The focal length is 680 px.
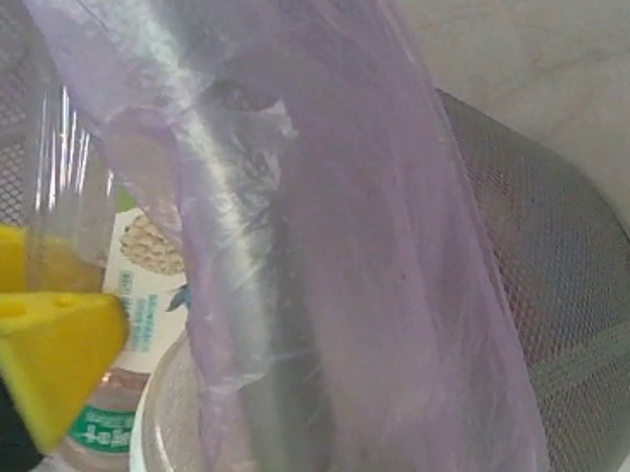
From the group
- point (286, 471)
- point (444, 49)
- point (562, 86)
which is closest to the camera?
point (286, 471)

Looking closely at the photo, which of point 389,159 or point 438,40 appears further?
point 438,40

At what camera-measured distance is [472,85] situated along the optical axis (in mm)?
360

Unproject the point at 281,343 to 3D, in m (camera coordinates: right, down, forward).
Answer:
(-0.003, 0.010, 0.064)

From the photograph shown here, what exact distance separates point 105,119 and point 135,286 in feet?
0.436

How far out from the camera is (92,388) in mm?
181

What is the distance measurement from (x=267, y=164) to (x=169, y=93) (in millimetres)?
12

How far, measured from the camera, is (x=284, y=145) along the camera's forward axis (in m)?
0.067

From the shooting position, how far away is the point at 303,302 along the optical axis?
0.213 feet

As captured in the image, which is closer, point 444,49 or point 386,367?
point 386,367

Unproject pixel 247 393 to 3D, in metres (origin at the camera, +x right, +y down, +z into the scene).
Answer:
(-0.006, 0.015, 0.064)

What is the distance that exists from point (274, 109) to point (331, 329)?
0.023 meters

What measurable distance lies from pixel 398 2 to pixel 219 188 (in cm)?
35.6

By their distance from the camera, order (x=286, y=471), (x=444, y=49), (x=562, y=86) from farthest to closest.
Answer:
(x=444, y=49)
(x=562, y=86)
(x=286, y=471)

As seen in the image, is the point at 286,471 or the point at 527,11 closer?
the point at 286,471

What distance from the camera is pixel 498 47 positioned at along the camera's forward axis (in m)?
0.352

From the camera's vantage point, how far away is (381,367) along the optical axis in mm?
73

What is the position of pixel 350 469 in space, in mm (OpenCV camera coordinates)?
(4, 24, 67)

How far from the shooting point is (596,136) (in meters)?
0.319

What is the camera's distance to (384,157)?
8.1 centimetres

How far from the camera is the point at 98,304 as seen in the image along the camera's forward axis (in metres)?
0.187
